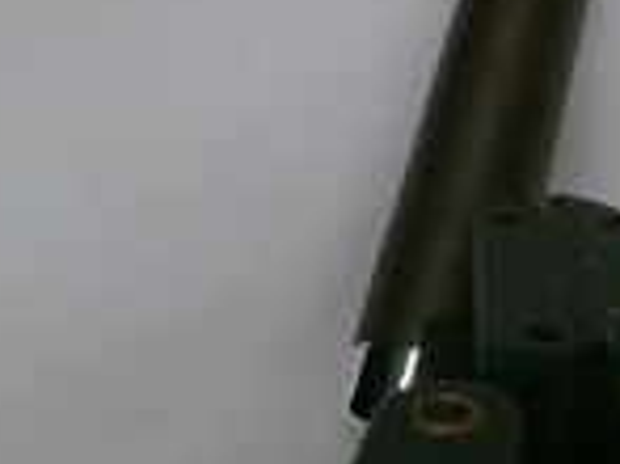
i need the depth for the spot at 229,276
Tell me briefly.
The camera is 0.13 metres from the spot at 229,276.
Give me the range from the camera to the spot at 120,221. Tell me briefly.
Approximately 0.14 metres.
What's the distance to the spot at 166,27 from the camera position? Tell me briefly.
The spot at 166,27 sits about 0.15 metres away.
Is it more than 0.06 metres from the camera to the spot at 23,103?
yes
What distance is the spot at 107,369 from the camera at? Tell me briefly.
0.13 metres.
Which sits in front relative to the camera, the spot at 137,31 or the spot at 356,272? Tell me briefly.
The closer one is the spot at 356,272.
